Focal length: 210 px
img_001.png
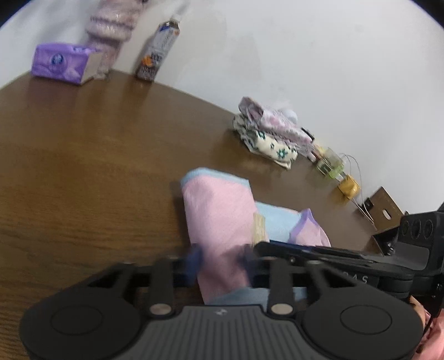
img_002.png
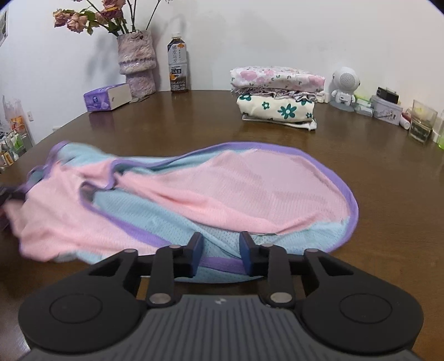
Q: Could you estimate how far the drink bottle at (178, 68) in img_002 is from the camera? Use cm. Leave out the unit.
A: 57.4
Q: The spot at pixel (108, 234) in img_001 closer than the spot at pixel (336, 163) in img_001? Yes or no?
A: Yes
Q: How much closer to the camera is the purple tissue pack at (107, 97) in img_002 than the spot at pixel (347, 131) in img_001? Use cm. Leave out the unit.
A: 41.8
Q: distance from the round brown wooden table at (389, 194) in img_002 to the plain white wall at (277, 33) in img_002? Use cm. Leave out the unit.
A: 55.1
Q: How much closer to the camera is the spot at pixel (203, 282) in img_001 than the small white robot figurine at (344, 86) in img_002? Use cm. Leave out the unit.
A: 32.2
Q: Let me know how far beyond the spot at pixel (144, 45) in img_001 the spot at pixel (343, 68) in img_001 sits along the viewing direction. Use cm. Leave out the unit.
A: 20.0
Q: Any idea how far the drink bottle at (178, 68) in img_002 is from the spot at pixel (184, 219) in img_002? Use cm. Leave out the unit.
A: 58.7
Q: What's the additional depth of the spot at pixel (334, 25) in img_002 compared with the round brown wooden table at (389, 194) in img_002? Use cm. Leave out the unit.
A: 19.7
